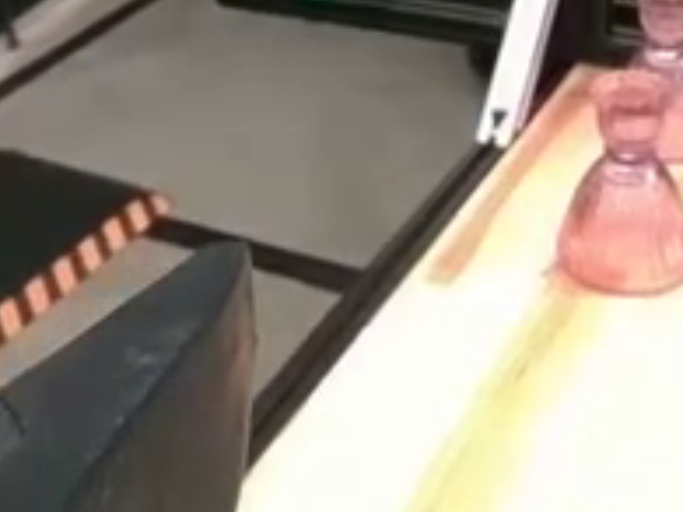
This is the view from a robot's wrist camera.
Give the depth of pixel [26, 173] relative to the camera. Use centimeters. 224.7cm.
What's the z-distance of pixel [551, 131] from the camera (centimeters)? 64.0cm.
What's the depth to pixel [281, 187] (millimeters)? 2200mm.
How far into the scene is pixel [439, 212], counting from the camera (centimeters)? 59.0cm.
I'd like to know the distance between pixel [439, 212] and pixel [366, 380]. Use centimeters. 12.8cm.
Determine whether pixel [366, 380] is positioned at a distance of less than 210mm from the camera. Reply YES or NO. NO.
